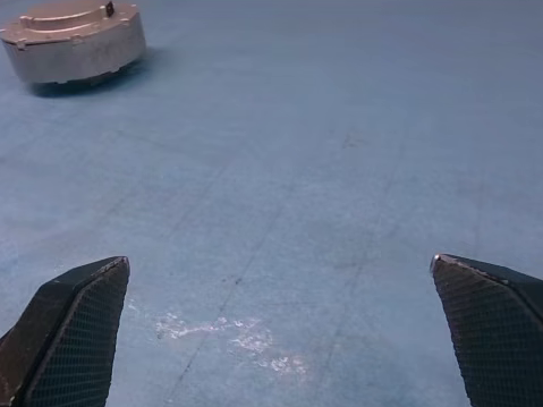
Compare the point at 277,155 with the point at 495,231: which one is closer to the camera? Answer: The point at 495,231.
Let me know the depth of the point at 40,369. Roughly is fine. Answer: Roughly 0.06 meters.
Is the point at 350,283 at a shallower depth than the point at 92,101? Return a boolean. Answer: True
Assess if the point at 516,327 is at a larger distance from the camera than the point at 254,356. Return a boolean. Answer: False
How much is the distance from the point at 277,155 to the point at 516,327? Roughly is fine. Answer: Roughly 0.17 meters.
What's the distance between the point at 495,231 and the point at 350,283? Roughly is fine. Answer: Roughly 0.06 meters.
